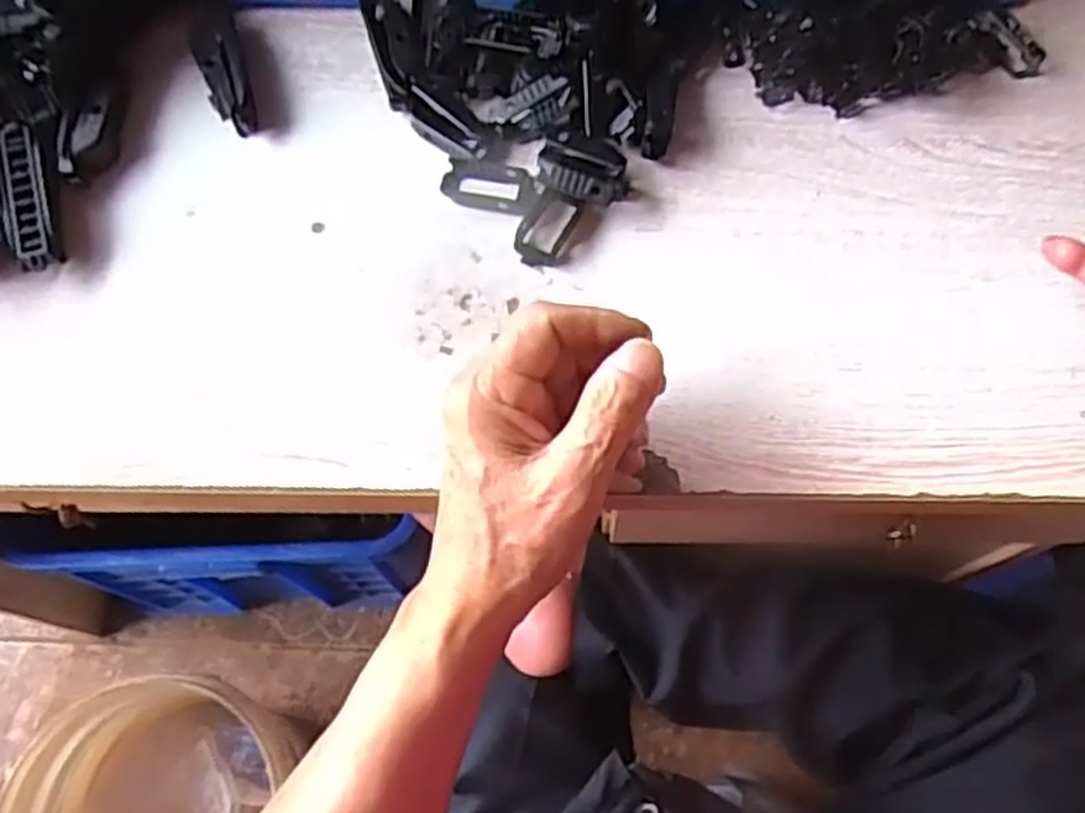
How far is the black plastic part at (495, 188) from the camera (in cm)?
43.9
